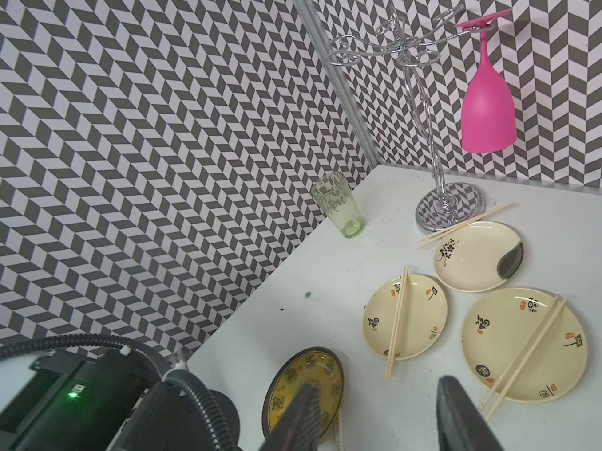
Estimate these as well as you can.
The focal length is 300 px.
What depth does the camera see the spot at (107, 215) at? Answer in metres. 0.664
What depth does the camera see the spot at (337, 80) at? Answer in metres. 0.813
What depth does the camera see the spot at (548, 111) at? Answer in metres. 0.417
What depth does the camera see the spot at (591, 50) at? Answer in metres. 0.326
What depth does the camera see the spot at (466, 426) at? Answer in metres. 0.064
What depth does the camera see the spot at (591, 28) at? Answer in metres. 0.315
